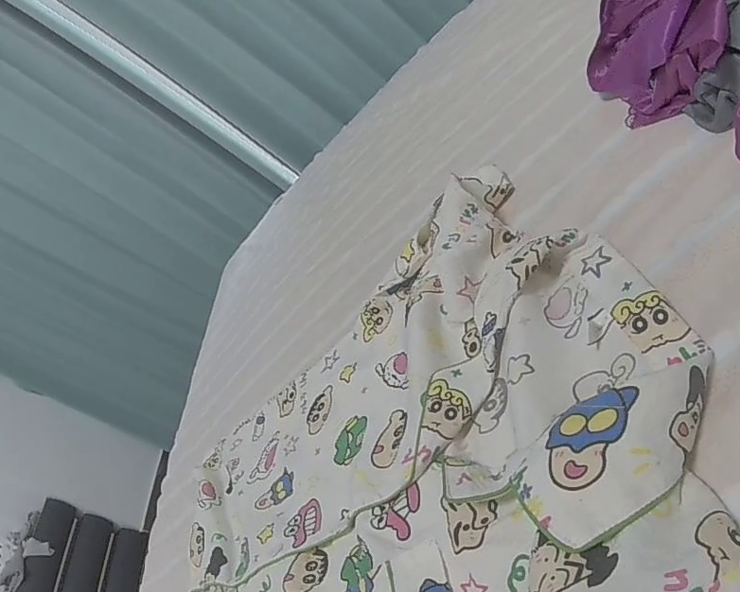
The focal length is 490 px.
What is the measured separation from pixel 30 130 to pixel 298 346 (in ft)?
5.26

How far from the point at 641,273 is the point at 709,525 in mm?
164

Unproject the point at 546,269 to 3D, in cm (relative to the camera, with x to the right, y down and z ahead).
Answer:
(12.4, -2.2, 33.7)

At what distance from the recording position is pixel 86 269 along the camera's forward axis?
6.318 feet

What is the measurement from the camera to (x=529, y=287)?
33.0cm

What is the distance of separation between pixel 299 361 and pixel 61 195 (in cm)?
162.2

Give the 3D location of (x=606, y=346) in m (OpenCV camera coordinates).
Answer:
(0.138, 0.026, 0.265)

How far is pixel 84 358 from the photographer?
215.7 centimetres

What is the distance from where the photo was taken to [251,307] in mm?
1006

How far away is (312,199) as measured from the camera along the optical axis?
113.0cm

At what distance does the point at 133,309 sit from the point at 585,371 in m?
2.14

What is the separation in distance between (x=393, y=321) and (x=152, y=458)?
8.128ft

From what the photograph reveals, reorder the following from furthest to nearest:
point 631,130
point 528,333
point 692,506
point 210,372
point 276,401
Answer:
point 210,372, point 276,401, point 631,130, point 528,333, point 692,506

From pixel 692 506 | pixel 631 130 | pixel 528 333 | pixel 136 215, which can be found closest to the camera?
pixel 692 506

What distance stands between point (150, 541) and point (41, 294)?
5.344ft

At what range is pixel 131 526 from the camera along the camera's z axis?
209.8 centimetres

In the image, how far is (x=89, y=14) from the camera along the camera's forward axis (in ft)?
4.59

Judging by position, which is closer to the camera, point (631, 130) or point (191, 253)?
point (631, 130)

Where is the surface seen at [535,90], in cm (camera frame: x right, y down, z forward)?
(19.3, -25.6, 57.0)

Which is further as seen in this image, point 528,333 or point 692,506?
point 528,333

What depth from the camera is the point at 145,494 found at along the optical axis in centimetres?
228.0

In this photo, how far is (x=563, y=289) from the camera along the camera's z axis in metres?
0.32

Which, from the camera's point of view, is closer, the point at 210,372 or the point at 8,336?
the point at 210,372
